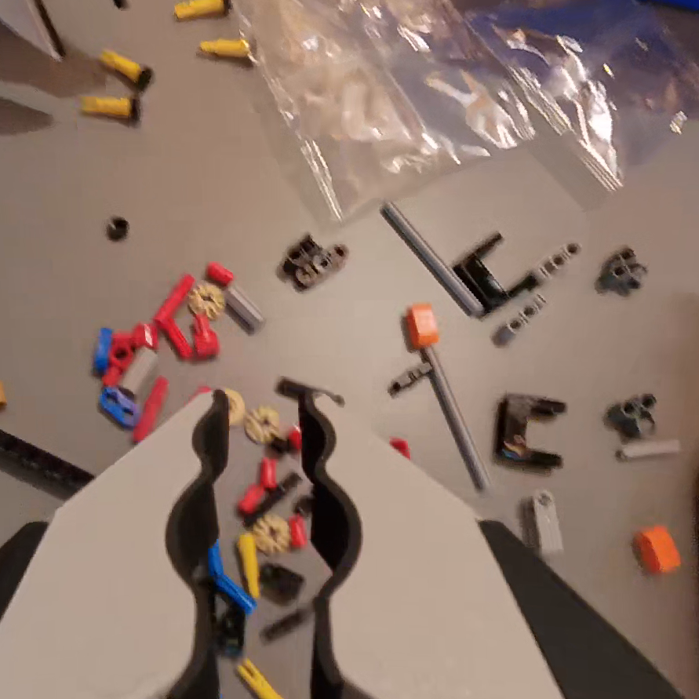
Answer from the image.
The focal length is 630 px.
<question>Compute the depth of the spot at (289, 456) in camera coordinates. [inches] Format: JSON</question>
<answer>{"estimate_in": 8.6}</answer>
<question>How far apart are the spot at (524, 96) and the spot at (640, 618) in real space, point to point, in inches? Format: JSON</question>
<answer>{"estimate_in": 8.3}</answer>
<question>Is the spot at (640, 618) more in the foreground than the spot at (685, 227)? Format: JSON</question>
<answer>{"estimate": true}</answer>
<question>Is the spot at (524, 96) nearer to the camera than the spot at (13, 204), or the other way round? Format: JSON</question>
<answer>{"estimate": "spot at (13, 204)"}</answer>
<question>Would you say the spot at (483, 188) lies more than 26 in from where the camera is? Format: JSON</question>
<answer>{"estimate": false}</answer>
